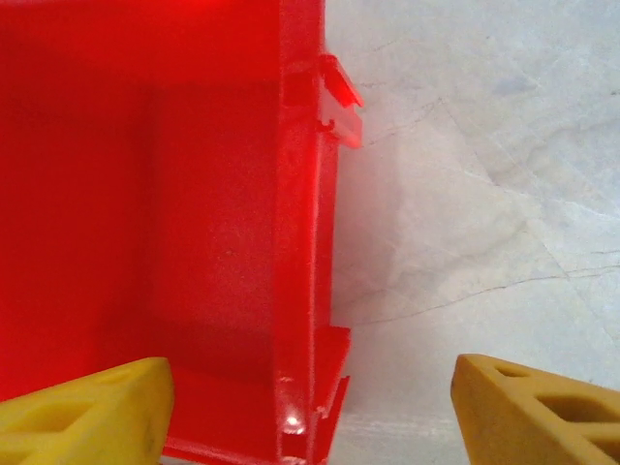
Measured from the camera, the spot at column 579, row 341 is 148 mm away.
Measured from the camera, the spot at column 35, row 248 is 148 mm away.
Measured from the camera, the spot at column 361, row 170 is 163 mm away.
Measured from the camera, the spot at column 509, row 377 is 77 mm away.
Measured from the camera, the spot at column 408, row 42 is 152 mm away.
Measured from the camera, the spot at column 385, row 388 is 172 mm away.
